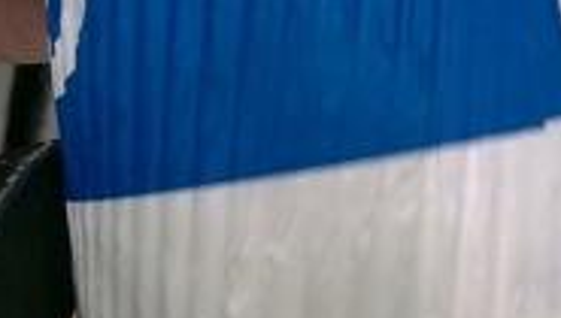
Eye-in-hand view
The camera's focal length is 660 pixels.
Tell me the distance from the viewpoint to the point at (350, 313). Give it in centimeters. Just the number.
6.8

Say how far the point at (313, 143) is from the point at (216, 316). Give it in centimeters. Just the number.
2.2

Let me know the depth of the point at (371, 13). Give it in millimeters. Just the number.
69

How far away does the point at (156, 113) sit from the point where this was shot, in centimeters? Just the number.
7.4

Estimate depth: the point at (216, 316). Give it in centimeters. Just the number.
7.1

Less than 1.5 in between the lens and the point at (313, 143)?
No

